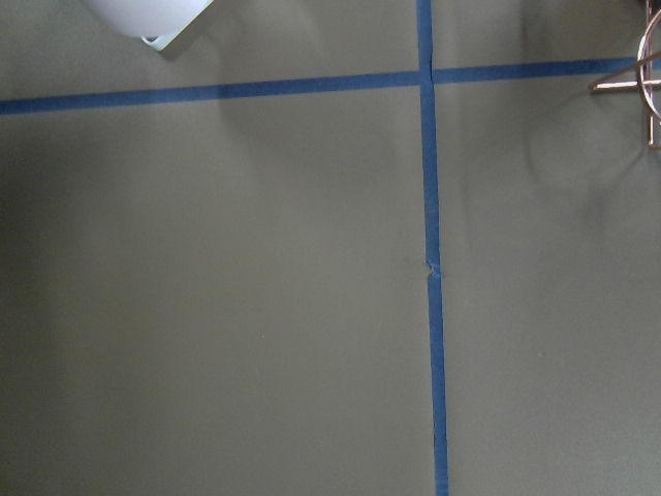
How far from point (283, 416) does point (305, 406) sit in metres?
0.018

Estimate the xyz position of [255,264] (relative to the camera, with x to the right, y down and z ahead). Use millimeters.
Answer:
(-55, 10, 349)

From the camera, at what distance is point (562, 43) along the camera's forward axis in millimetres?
326

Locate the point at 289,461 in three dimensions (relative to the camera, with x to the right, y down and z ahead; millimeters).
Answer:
(-32, 161, 367)

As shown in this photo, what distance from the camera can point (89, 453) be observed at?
369 mm

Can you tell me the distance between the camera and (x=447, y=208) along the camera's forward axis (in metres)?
0.341

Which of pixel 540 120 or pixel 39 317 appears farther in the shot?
pixel 39 317

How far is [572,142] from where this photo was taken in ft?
1.096

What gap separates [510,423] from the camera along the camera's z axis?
360 millimetres

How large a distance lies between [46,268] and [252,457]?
20.8 centimetres

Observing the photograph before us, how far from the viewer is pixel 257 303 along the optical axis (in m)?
0.353

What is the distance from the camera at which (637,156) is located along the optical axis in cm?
33.4

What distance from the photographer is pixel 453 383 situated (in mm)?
357

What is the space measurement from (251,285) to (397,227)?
0.114 meters

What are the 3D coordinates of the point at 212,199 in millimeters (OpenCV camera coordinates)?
(-85, -36, 344)

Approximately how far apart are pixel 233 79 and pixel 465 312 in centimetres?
23.4

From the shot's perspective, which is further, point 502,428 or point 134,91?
point 502,428

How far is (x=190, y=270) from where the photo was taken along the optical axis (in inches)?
13.80

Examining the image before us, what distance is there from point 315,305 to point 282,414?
0.289 feet

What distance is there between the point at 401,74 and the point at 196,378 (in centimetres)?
26.5
